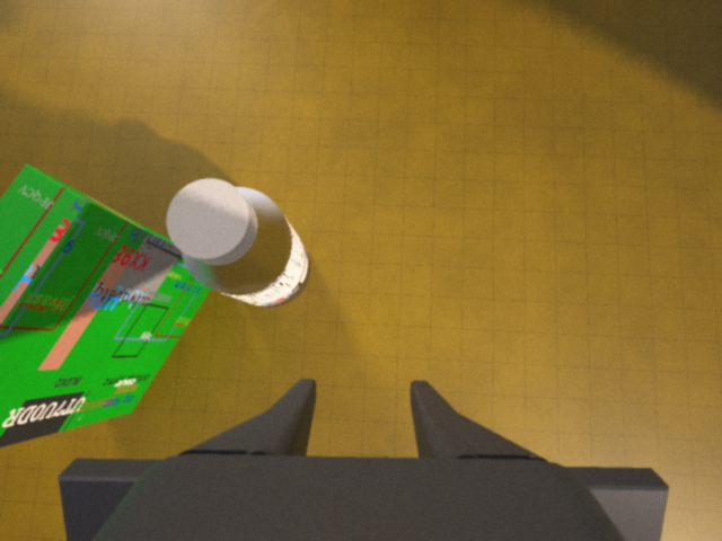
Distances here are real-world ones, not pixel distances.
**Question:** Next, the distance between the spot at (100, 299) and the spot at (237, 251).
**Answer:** 0.06 m

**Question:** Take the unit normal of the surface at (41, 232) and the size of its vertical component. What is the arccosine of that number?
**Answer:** 0°

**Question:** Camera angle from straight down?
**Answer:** 9°

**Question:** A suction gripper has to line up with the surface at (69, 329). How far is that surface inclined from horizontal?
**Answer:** 90°

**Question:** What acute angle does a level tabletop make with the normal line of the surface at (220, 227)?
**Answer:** 90°

